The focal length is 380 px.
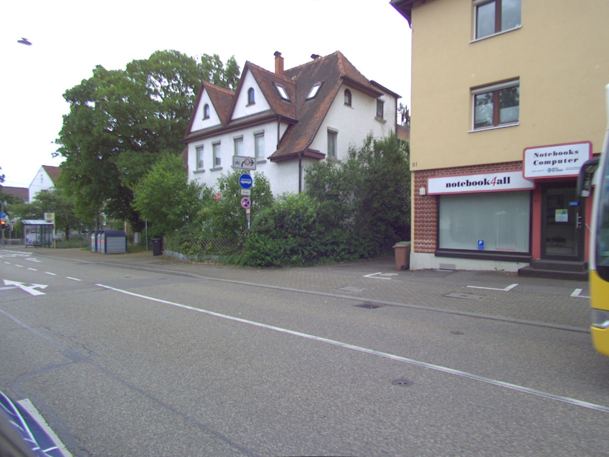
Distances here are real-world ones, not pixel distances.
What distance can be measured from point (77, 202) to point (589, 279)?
39475 mm

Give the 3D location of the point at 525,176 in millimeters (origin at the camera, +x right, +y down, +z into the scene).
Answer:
(5988, -1363, 10051)

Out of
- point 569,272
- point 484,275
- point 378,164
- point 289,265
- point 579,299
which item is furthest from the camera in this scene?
point 378,164

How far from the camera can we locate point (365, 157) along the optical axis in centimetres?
1840

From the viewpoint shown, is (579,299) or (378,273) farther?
(378,273)

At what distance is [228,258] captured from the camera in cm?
1610

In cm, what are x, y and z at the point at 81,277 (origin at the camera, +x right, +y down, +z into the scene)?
(-871, 185, 1521)

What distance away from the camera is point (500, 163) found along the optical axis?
445 inches

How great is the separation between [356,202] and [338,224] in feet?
4.30

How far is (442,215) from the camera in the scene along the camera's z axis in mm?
12931

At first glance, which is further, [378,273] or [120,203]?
[120,203]

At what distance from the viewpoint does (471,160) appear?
11923 mm

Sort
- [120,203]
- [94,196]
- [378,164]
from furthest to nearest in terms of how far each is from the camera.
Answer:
1. [120,203]
2. [94,196]
3. [378,164]

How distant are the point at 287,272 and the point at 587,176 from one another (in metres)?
9.67

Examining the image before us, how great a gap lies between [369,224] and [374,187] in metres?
1.84

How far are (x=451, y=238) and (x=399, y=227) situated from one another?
9.44 metres

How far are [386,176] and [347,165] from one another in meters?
2.59

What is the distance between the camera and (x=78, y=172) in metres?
28.9

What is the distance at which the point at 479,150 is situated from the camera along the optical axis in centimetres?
1174

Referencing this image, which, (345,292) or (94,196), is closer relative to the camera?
(345,292)

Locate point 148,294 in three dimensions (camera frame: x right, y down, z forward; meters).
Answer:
(-4.16, 1.73, 10.32)

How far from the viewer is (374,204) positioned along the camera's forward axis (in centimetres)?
1921

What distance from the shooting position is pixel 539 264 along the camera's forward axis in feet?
34.8
